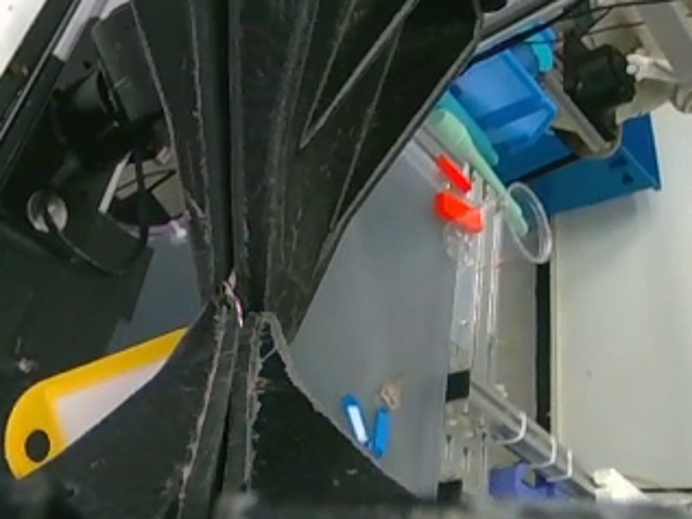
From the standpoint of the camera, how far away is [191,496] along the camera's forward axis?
74 mm

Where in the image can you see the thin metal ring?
[236, 308]

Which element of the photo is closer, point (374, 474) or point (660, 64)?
point (374, 474)

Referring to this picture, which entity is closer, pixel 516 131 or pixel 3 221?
pixel 3 221

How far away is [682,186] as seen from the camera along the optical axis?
107.62 inches

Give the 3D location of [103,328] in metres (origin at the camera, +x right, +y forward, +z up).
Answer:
(-0.166, 0.579, -0.047)

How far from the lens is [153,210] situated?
2.110 feet

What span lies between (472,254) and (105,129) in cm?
52.4

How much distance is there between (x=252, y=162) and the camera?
0.140m

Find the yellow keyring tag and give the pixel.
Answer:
[92, 402]

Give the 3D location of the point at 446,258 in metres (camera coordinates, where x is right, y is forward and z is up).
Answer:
(0.109, 0.967, 0.002)

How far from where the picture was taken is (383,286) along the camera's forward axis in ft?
2.805

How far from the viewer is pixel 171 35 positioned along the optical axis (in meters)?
0.139

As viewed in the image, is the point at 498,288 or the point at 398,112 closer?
the point at 398,112

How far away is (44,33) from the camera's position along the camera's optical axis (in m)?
0.610

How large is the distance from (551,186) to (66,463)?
2.747 m

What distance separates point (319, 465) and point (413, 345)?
0.788 metres

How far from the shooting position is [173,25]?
0.138m

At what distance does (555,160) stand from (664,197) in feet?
2.903
